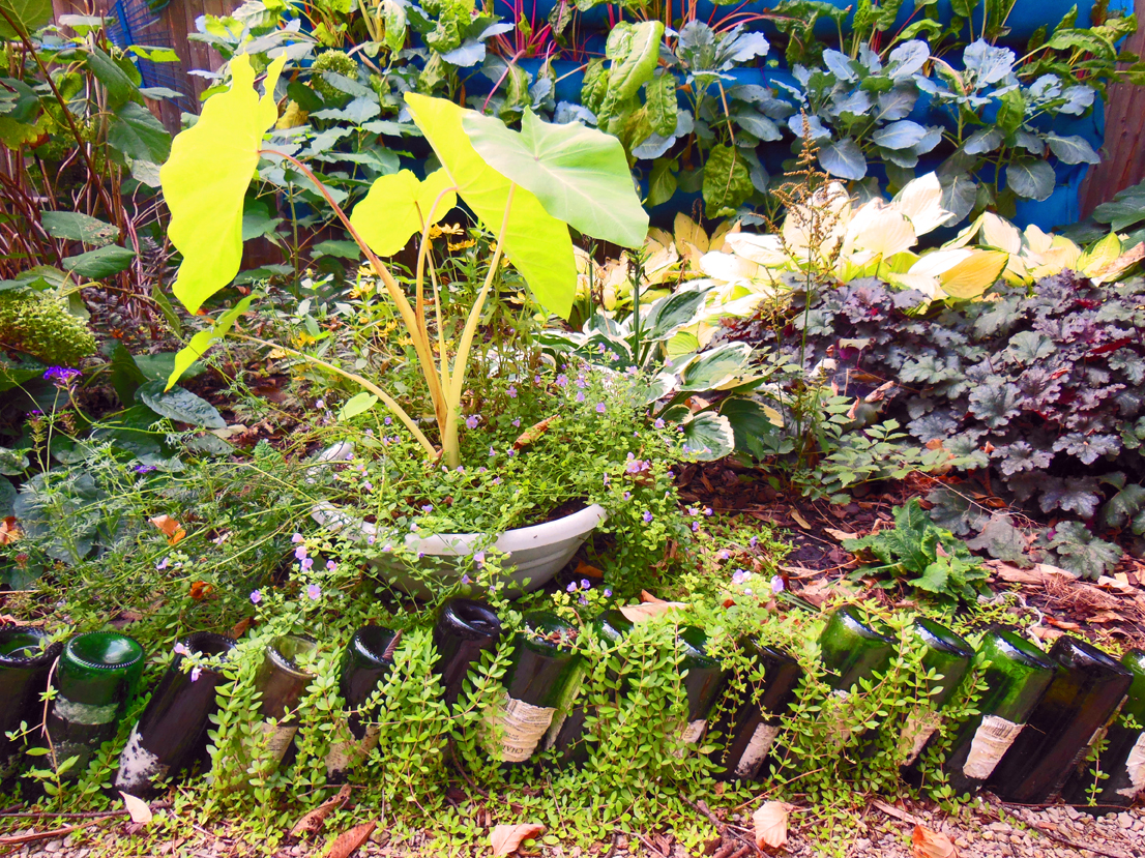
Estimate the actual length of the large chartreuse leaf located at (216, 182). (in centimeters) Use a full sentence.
The actual length of the large chartreuse leaf located at (216, 182) is close to 27.9cm.
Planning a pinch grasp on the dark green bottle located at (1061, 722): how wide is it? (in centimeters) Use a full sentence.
The dark green bottle located at (1061, 722) measures 7.4cm across.
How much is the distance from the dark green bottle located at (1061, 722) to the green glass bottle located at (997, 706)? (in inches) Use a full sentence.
The distance separating the dark green bottle located at (1061, 722) and the green glass bottle located at (997, 706) is roughly 2.9in.
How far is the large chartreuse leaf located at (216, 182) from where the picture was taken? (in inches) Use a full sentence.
The range from the camera to the large chartreuse leaf located at (216, 182) is 32.7in.
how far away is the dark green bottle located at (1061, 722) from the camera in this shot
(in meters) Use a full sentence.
Relative to the camera, the dark green bottle located at (1061, 722) sits at a depth of 0.856m.
